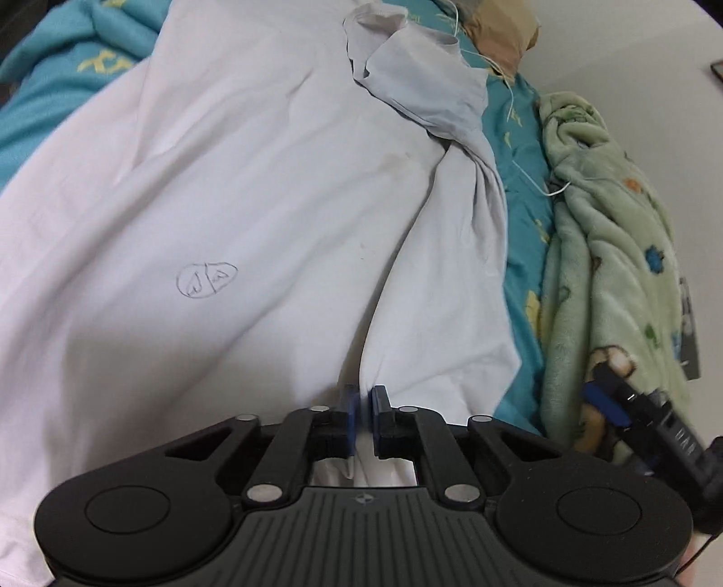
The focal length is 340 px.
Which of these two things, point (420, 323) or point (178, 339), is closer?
point (178, 339)

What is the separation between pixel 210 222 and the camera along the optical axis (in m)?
0.147

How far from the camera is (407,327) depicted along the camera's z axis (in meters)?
0.193

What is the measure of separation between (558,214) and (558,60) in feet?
3.115

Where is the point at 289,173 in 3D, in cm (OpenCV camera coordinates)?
(-4.4, -8.2, 18.0)

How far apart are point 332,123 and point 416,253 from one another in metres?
0.111

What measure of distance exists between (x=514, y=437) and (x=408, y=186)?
0.206m

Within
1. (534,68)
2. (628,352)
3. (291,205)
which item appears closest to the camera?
(291,205)

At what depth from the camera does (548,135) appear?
677 mm

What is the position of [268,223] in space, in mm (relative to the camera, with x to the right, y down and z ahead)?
(-50, -49, 167)

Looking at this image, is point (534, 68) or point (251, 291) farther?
point (534, 68)

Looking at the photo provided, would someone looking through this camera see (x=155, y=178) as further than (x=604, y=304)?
No

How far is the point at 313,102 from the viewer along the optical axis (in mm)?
208

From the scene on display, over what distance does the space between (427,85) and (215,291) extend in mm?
310

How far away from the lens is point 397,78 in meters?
0.275

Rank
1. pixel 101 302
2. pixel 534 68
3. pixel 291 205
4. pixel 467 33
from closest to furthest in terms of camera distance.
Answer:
pixel 101 302, pixel 291 205, pixel 467 33, pixel 534 68

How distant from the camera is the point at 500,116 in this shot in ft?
1.832

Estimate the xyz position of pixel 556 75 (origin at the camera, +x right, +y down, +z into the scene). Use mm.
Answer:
(765, -972, 944)

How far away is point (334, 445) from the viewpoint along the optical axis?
99mm

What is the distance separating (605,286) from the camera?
1.254 ft

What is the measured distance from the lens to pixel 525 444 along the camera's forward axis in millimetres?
79

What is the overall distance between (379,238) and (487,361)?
0.375 ft

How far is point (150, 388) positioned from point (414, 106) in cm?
31.0
